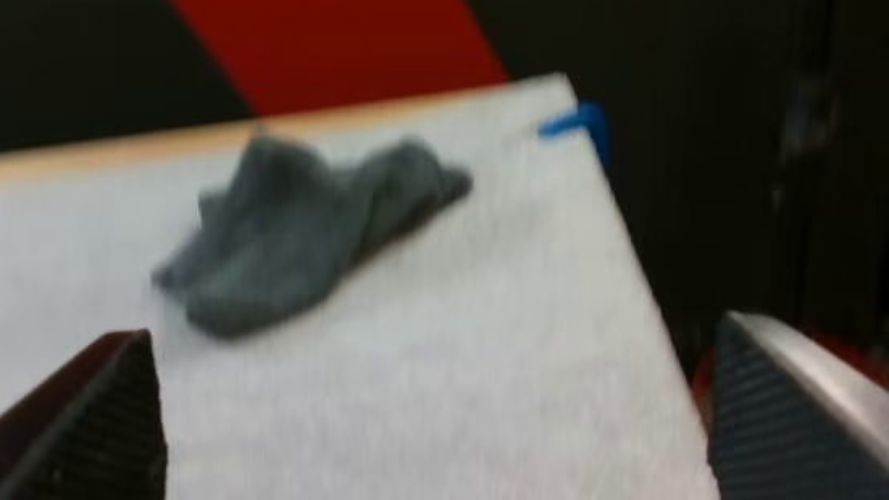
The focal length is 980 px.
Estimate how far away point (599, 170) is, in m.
0.738
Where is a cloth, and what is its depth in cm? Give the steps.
Position in the image: (278, 241)
Opposite edges: (250, 144), (345, 272)
Apparent size = sqrt((345 - 250)^2 + (272 - 144)^2) = 159 px
Physical size ≈ 10.7 cm
Distance from the camera = focal length * physical size / apparent size = 980 * 10.7 / 159 = 65.9 cm
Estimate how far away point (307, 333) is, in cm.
64.4
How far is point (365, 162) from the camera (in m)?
0.716
